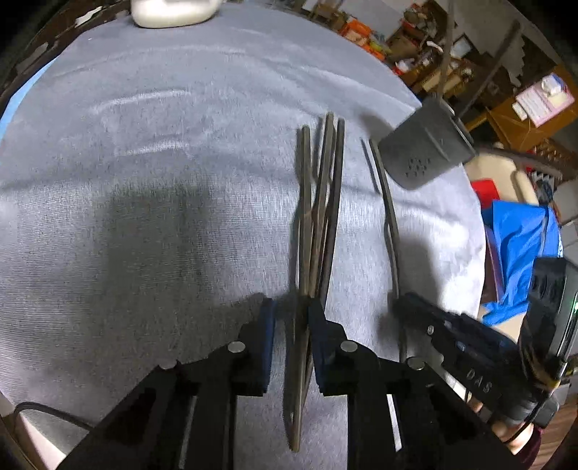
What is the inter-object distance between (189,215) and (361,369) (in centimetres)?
11.6

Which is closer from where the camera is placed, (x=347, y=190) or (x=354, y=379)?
(x=354, y=379)

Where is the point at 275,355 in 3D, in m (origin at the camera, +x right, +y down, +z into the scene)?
(-0.007, 0.062, 0.118)

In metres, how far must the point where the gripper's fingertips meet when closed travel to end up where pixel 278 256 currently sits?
0.031

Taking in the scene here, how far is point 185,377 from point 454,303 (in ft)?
0.922

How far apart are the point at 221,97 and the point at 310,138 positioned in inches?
3.50

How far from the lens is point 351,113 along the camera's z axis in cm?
22.8

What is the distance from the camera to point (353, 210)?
0.173 metres

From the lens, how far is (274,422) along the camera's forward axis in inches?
4.04

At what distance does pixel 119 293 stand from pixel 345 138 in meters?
0.230

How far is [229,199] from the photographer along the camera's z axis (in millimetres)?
133

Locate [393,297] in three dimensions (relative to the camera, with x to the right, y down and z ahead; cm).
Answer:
(8.8, 4.1, 16.7)

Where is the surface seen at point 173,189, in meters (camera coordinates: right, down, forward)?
(-0.070, -0.035, 0.119)

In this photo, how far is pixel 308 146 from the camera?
0.168 metres

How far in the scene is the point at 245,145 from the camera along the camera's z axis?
15.0 centimetres

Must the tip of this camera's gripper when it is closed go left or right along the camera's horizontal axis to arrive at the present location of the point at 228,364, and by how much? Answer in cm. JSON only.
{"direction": "left", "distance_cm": 2.0}

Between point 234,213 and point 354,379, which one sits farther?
point 234,213

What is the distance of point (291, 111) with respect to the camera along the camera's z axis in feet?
0.602

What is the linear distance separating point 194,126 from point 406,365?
18.9 cm

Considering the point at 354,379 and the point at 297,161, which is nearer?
the point at 354,379

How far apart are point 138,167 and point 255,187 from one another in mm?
81

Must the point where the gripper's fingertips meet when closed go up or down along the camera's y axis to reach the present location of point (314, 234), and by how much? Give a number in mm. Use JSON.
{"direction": "up", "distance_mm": 44}

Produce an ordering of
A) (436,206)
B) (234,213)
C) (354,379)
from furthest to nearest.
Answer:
1. (436,206)
2. (234,213)
3. (354,379)

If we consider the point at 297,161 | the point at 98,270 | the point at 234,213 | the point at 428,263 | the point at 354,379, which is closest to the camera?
the point at 354,379

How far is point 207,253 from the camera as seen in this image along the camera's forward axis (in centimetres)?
11.9

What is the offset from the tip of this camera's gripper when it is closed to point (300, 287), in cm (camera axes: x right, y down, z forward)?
(0.8, -1.1, 0.2)

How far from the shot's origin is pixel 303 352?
0.118 m
